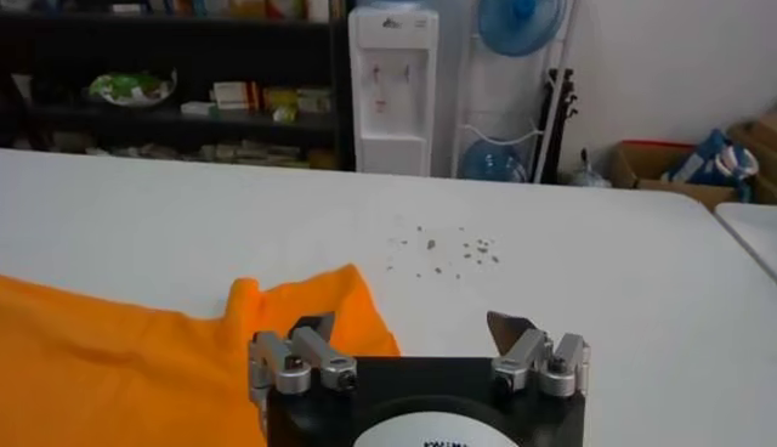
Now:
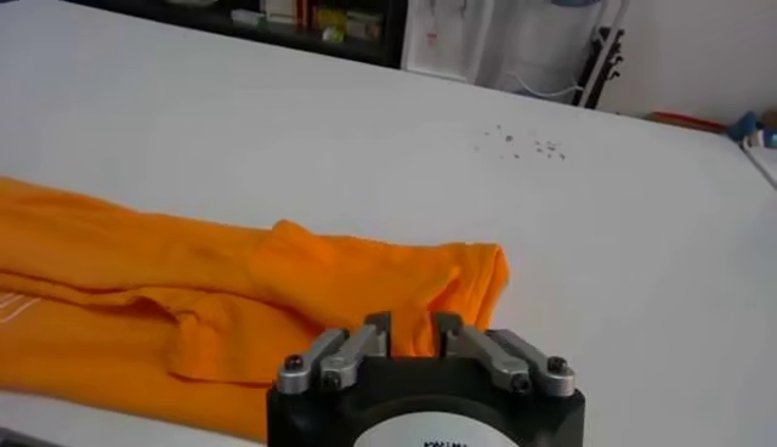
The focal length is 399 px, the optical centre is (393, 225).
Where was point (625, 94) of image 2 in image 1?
[590, 125]
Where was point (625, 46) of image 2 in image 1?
[579, 81]
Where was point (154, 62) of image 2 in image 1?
[18, 208]
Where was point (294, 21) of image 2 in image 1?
[246, 105]
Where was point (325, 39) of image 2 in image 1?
[277, 120]
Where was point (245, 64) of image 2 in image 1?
[131, 193]
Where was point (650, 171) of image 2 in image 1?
[607, 262]
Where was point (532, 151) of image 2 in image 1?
[461, 258]
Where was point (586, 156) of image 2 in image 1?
[528, 253]
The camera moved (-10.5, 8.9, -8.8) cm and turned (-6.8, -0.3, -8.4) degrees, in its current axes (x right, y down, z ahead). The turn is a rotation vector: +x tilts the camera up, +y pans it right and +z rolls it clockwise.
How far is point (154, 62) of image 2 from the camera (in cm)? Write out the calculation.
Same point in image 1: (18, 208)
Lens distortion: small
Corrected for the turn = (18, 208) rotated by (6.8, 0.3, 8.4) degrees = (24, 105)
Parallax in x = 24 - 154 = -130 px
Pixels from centre = 24 - 393 = -369 px
Depth = (focal length · move right - pixels from centre · move ahead) / parallax = (399 · (-10.5) - (-369) · (-8.8)) / (-130) = (-4189.5 - 3247.2) / (-130) = -7436.7 / (-130) = 57.2 cm
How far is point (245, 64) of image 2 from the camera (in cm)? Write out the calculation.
Same point in image 1: (131, 193)
Lens distortion: small
Corrected for the turn = (131, 193) rotated by (6.8, 0.3, 8.4) degrees = (139, 106)
Parallax in x = 139 - 245 = -106 px
Pixels from centre = 139 - 393 = -254 px
Depth = (focal length · move right - pixels from centre · move ahead) / parallax = (399 · (-10.5) - (-254) · (-8.8)) / (-106) = (-4189.5 - 2235.2) / (-106) = -6424.7 / (-106) = 60.6 cm
